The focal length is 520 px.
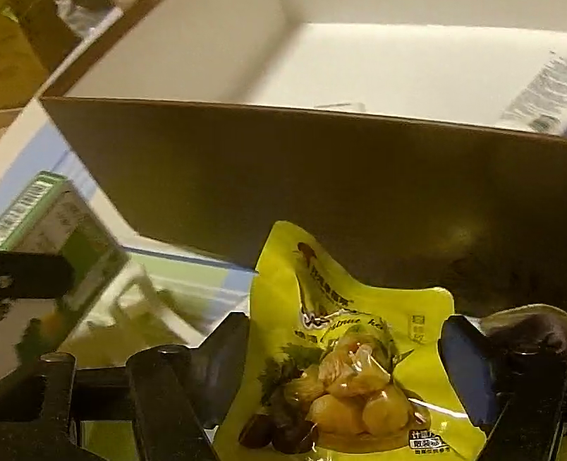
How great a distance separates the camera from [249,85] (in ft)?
1.353

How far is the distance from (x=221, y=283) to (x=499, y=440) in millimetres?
247

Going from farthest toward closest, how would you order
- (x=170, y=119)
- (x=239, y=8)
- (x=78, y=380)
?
(x=239, y=8) > (x=170, y=119) > (x=78, y=380)

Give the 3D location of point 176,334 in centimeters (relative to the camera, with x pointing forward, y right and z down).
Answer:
(25.9, -5.4, 5.2)

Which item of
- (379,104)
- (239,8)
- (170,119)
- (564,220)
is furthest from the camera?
(239,8)

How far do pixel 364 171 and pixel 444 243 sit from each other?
0.045 meters

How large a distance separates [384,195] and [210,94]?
0.232m

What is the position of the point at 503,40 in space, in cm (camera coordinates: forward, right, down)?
(34.9, 16.2, -14.1)

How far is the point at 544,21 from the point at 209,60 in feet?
0.831

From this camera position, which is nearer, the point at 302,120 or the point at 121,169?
the point at 302,120

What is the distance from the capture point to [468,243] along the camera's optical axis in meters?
0.192

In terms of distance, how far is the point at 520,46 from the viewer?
340 millimetres

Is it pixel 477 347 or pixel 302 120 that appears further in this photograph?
pixel 302 120

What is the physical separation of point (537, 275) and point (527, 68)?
20.0cm

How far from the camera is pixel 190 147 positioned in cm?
22.5

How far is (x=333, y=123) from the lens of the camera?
0.564 feet

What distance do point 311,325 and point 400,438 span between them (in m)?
0.041

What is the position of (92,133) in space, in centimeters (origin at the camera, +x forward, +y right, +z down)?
(26.0, -10.1, -4.9)

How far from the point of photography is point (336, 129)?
17.3 cm

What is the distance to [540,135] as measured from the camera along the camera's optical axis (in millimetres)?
136

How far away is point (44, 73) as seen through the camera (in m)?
1.082

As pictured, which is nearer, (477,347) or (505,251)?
(477,347)

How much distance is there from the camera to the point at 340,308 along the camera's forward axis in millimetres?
152
